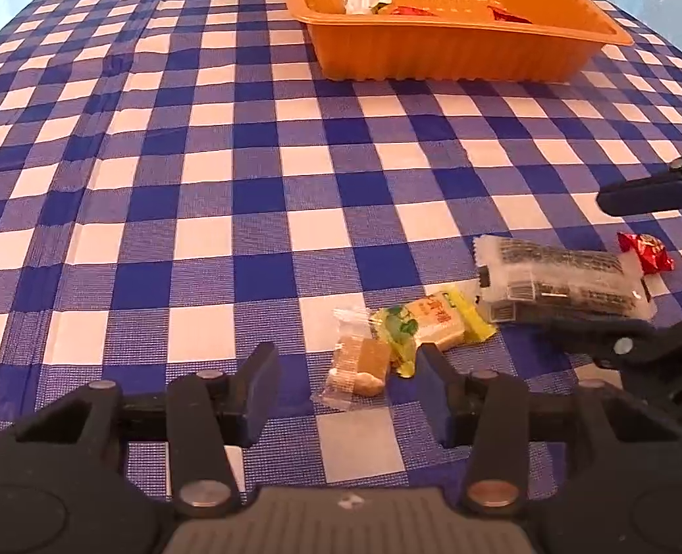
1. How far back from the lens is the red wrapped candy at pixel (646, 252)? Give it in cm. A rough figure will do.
22 cm
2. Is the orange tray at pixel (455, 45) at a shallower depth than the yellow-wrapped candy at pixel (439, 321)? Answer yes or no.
no
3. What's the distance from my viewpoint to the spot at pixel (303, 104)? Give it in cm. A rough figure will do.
31 cm
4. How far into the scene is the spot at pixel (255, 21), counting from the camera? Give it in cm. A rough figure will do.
39 cm
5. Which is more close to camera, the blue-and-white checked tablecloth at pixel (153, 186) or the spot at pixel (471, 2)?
the blue-and-white checked tablecloth at pixel (153, 186)
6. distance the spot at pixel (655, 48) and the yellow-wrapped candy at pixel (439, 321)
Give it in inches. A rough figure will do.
20 in
